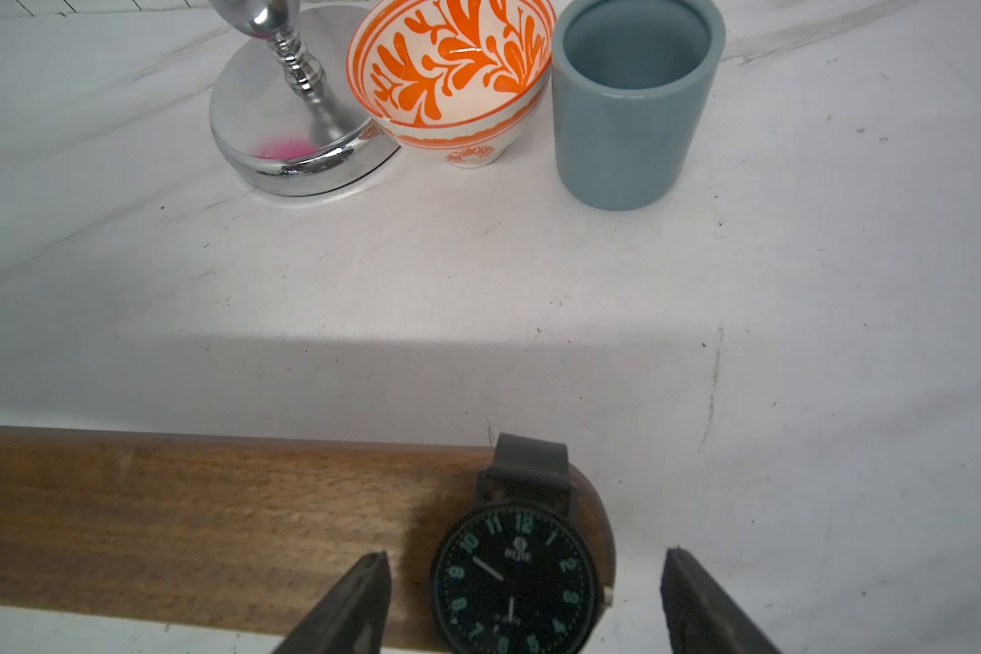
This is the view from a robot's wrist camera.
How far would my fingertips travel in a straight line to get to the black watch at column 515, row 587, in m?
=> 0.003 m
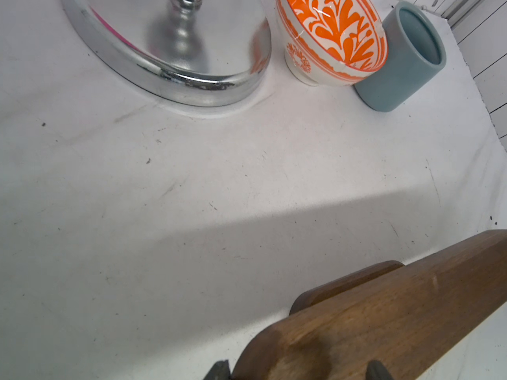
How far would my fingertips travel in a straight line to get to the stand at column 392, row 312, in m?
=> 0.056 m
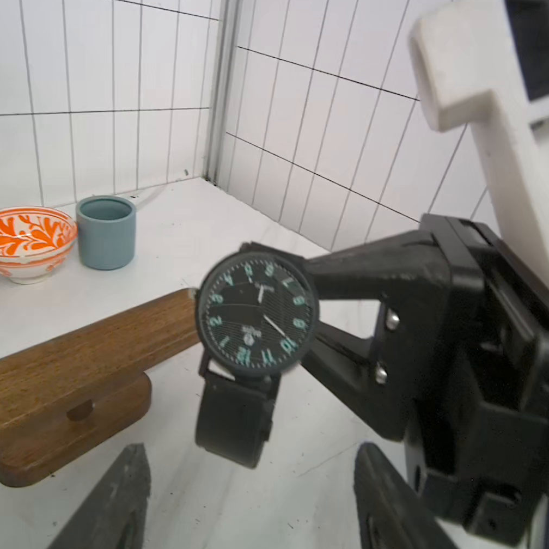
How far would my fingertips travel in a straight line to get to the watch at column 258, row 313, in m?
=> 0.037 m
